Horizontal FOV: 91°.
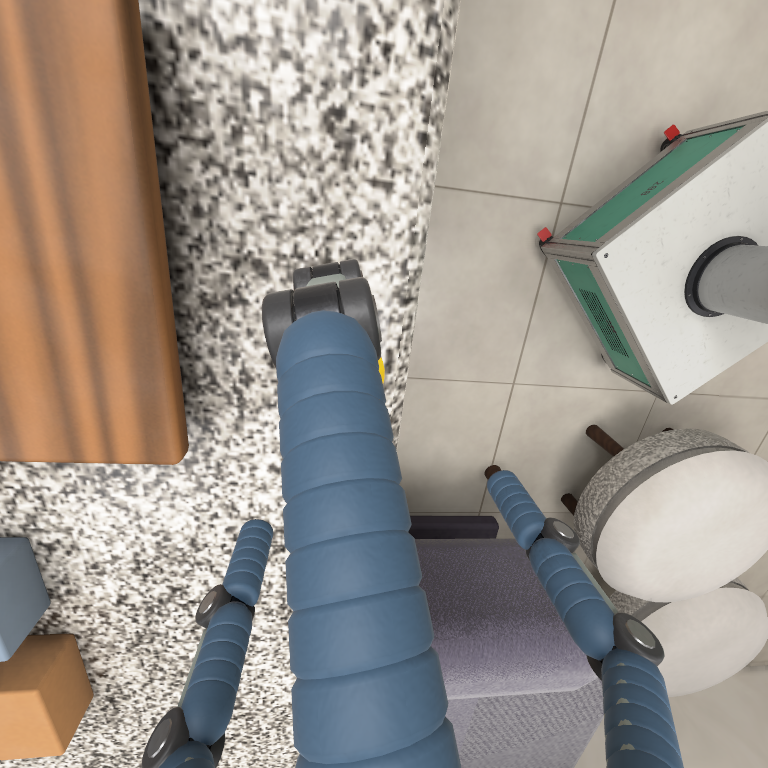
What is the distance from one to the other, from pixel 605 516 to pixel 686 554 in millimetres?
272

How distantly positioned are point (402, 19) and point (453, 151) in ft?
3.206

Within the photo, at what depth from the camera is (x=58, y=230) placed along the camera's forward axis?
187mm

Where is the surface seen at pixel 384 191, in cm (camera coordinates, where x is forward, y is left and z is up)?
(23.4, 0.0, 12.0)

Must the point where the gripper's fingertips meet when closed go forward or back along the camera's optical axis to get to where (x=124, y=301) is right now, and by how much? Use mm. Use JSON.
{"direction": "forward", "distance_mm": 30}

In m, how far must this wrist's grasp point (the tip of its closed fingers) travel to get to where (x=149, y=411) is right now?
0.148

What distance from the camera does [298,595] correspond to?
4.0cm

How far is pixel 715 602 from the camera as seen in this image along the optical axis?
1383mm

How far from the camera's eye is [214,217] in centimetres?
22.9

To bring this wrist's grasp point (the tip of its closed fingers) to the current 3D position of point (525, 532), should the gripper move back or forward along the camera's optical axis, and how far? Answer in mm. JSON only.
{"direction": "back", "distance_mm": 19}

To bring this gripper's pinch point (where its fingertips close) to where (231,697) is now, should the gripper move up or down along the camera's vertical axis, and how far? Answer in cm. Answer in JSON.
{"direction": "down", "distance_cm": 7.2}

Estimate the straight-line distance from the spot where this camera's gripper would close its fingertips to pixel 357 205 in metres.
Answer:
0.154

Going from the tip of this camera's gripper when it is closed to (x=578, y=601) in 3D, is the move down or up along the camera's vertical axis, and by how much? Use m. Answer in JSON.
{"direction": "down", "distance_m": 0.044}

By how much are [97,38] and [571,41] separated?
1.263 meters

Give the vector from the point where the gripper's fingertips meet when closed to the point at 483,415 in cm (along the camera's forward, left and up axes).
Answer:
(123.4, -38.1, -9.0)

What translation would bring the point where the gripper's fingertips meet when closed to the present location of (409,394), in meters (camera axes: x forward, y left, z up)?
(1.163, -0.098, -0.009)

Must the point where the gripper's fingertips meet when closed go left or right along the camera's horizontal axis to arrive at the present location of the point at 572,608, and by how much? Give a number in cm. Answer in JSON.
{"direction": "right", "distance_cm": 7.0}

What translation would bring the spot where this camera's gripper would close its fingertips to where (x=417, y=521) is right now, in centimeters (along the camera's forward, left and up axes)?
(128.3, -13.7, -50.6)

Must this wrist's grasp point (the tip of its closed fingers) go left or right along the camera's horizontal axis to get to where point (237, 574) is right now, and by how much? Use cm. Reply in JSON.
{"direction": "left", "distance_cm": 5.3}

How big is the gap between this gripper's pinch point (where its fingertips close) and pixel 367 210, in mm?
152
